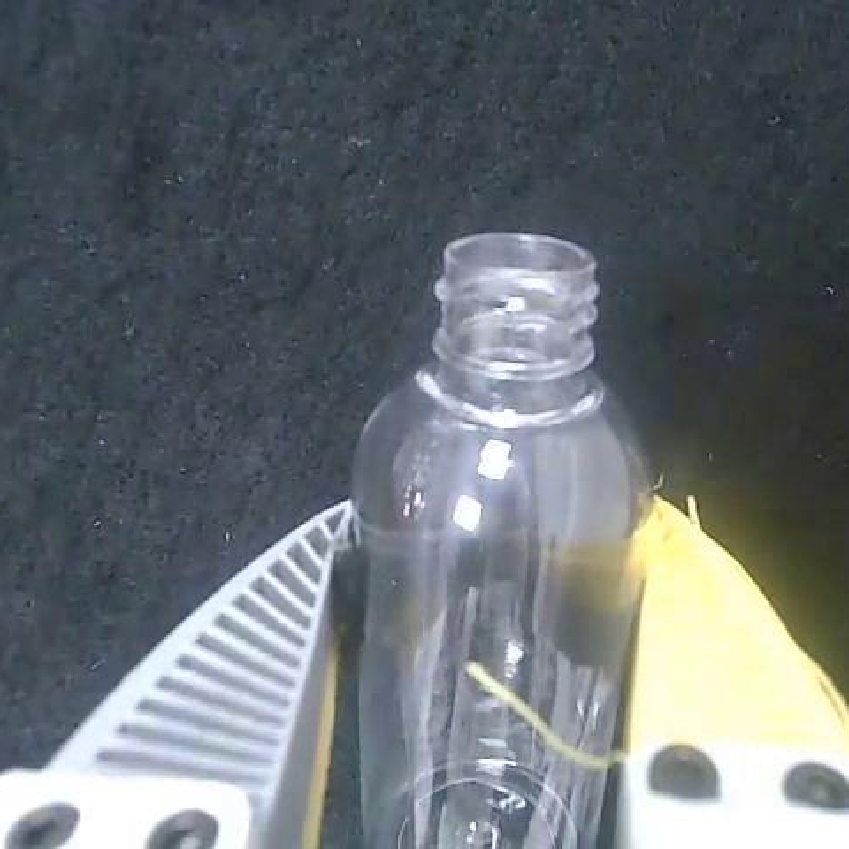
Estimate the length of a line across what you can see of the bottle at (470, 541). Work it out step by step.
Actual size ≈ 3.6 cm
Edge pixels: (358, 541), (628, 541)
Size in the image = 628 - 358 = 270 px
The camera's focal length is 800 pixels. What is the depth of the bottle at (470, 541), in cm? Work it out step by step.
Distance = focal length × actual size / size in the image = 800 × 3.6 / 270 = 10.7 cm
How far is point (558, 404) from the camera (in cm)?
10.5
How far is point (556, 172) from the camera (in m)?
0.18
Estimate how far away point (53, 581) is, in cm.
16.5
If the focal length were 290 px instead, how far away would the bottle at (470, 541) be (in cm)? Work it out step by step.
Distance = focal length × actual size / size in the image = 290 × 3.6 / 270 = 3.9 cm
